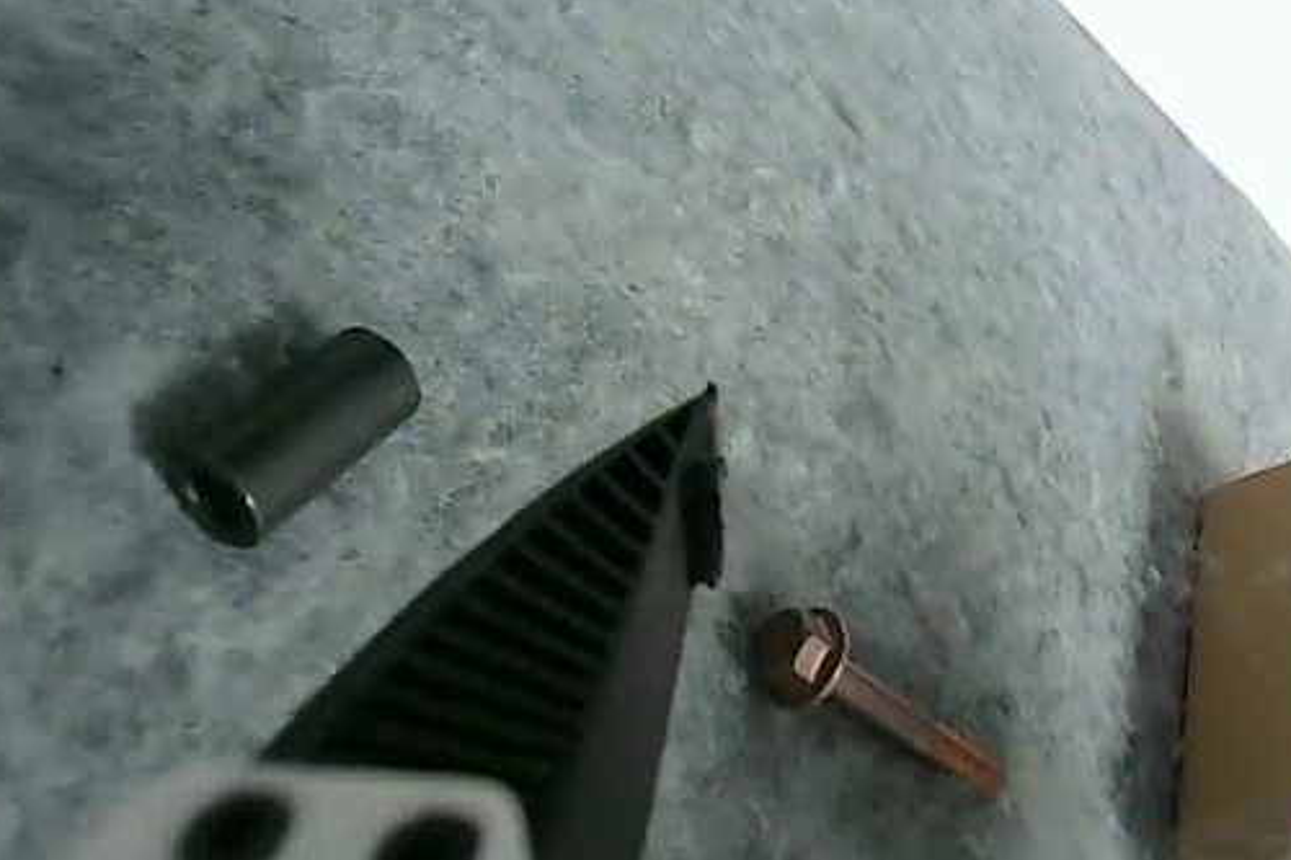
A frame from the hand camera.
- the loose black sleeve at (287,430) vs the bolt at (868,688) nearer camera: the loose black sleeve
